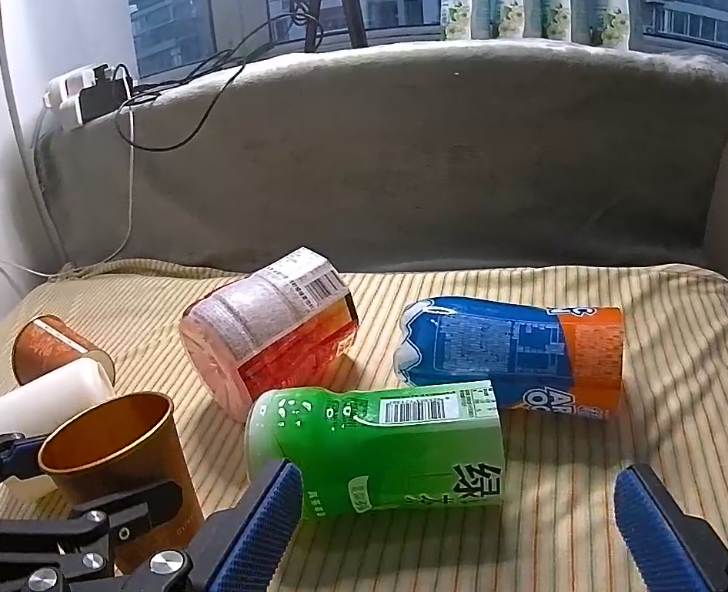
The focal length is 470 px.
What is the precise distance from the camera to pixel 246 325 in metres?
0.26

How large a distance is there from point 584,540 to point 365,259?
34.6 centimetres

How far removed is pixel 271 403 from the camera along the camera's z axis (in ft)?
0.69

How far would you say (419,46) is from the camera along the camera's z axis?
0.38 m

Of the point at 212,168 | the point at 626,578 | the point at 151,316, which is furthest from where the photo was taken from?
the point at 212,168

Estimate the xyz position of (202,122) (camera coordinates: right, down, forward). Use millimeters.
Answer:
(-171, -178, 448)

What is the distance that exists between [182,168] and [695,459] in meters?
0.52

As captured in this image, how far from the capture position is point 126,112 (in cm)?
46.9

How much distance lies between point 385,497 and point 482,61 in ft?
1.13

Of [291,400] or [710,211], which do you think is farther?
[710,211]

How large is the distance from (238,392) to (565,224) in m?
0.32

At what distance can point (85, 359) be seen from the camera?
27.7 centimetres

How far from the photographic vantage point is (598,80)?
33.6 cm

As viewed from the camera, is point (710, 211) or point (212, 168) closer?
point (710, 211)

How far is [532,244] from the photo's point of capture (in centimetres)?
42.7

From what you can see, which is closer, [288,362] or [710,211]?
[288,362]

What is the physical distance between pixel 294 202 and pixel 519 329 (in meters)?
0.30

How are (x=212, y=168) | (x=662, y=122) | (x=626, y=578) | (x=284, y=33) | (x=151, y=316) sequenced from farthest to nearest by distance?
(x=284, y=33), (x=212, y=168), (x=151, y=316), (x=662, y=122), (x=626, y=578)

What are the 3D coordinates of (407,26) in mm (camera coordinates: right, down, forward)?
(77, -670, 1043)

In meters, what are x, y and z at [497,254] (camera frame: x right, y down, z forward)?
(0.126, -0.041, 0.440)

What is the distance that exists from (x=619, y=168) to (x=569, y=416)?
251 millimetres

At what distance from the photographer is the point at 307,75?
0.41 m

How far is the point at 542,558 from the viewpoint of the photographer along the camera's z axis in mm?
179
